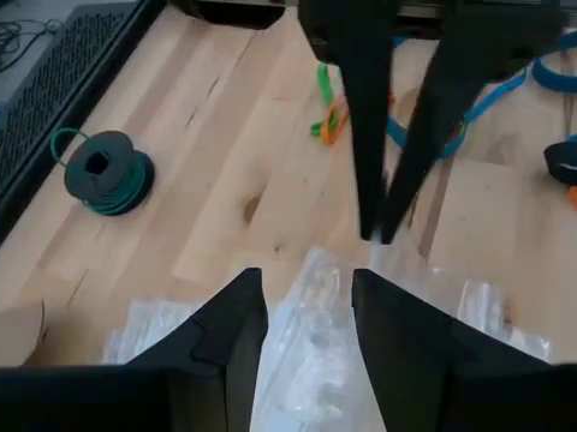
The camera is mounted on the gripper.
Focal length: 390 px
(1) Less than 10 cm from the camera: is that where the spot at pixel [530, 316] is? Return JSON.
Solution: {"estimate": false}
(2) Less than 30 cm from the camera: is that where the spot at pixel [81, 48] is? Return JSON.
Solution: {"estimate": false}
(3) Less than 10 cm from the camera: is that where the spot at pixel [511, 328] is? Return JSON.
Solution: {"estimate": false}
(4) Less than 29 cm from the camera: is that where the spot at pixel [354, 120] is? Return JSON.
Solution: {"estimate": true}
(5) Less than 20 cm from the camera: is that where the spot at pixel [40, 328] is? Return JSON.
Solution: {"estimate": false}
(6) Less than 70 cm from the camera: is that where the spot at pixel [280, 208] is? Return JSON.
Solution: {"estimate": true}
